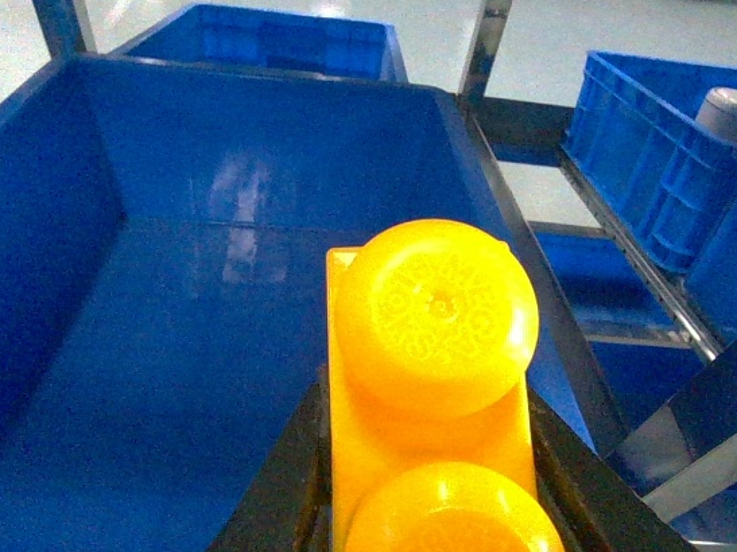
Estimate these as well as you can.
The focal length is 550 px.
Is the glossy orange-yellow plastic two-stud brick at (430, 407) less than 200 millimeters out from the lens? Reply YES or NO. YES
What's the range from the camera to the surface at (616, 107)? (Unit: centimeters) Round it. Roughly 81 centimeters
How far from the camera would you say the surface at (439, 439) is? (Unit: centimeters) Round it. Roughly 7 centimeters
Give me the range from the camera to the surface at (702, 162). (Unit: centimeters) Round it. Roughly 60 centimeters
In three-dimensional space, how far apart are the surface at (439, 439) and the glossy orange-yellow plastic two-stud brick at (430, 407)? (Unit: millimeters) Roughly 9 millimeters
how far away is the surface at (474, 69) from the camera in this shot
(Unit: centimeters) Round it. Roughly 91 centimeters
